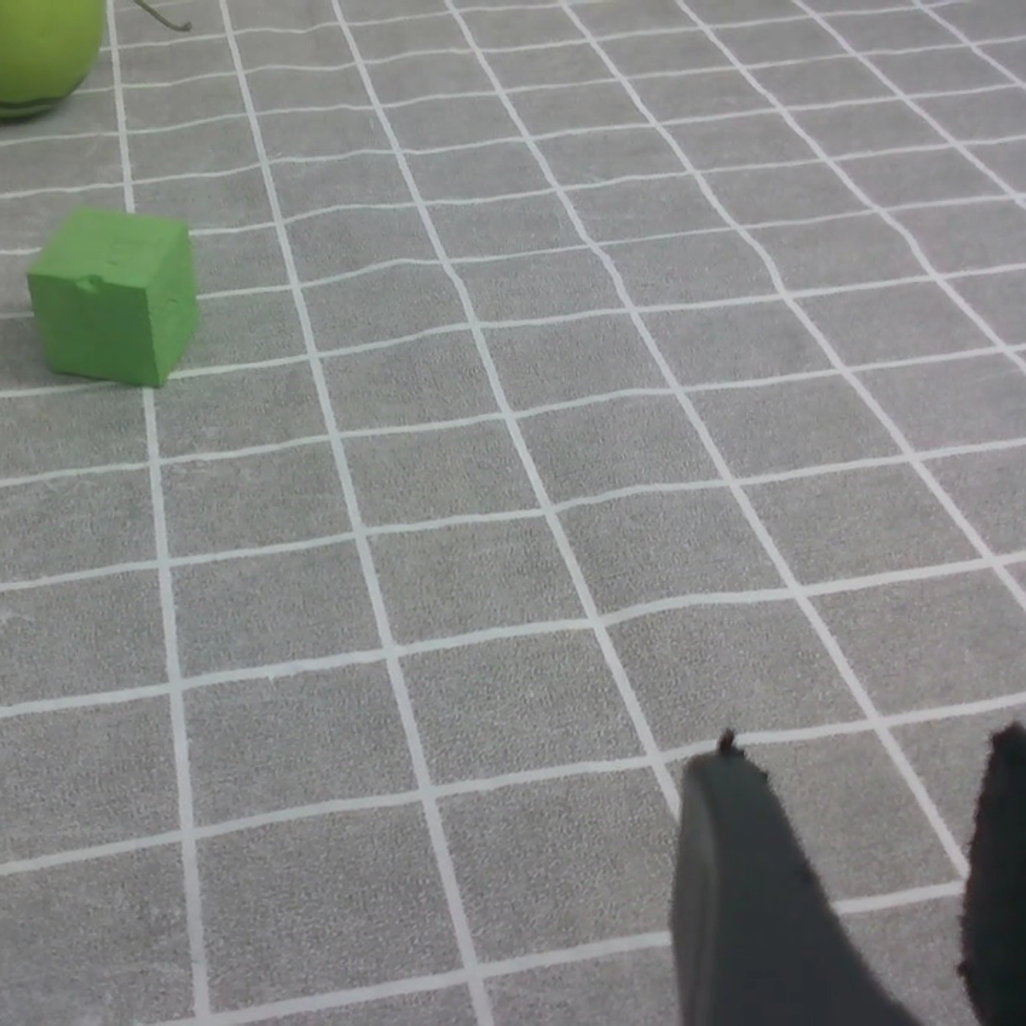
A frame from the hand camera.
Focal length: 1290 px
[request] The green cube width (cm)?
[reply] 4.7
